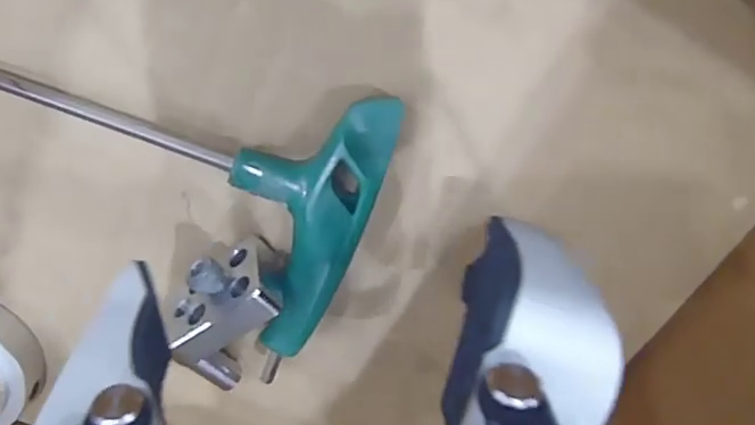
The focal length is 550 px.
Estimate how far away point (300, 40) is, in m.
0.132
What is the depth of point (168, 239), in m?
0.157
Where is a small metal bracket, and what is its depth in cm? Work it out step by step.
Pixel: (222, 303)
Edge pixels: (188, 367), (263, 241)
Size in the image = sqrt((263 - 188)^2 + (367 - 241)^2) = 147 px
True size ≈ 4.1 cm
Depth = focal length * true size / size in the image = 550 * 4.1 / 147 = 15.3 cm
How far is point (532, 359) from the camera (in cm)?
8.6
